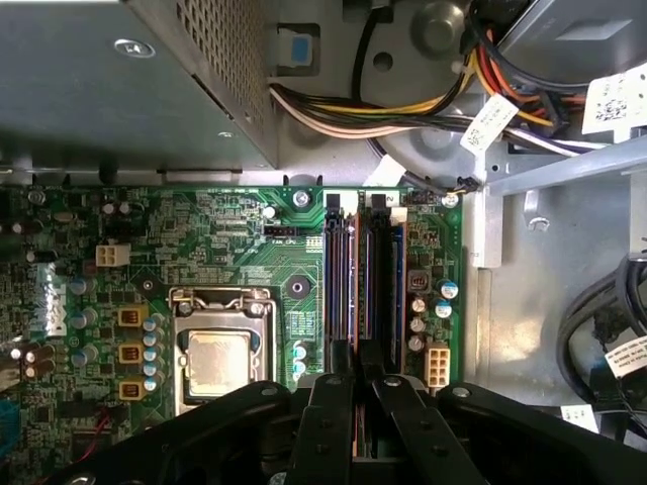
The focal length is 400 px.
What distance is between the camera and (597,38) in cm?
14.0

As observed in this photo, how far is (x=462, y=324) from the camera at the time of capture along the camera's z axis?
0.679 ft

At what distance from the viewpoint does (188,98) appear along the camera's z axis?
9.3 centimetres

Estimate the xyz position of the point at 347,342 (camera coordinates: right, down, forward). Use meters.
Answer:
(0.009, 0.038, 0.161)

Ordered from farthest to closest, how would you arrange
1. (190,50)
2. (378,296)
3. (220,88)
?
(378,296) → (220,88) → (190,50)

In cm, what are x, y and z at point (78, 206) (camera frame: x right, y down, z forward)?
(-12.3, -2.0, 19.8)

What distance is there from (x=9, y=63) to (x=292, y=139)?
138 mm

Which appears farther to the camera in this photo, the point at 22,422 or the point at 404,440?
the point at 22,422

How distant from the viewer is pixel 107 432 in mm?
202

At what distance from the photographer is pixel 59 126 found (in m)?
0.119

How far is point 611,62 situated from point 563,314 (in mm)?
124

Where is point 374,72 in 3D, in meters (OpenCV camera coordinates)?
(0.026, -0.089, 0.202)

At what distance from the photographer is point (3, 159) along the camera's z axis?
0.175 meters

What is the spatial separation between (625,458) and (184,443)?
89 millimetres

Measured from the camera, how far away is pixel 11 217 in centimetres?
19.6

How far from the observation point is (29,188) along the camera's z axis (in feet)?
0.650

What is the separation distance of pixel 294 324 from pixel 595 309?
0.499 feet

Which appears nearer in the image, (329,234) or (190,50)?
(190,50)

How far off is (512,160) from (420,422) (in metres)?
0.153

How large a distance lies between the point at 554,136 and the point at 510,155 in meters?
0.023

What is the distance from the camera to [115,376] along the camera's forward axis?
0.660 ft

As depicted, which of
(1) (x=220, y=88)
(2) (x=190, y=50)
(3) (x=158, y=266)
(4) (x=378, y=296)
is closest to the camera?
(2) (x=190, y=50)

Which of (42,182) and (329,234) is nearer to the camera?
(329,234)
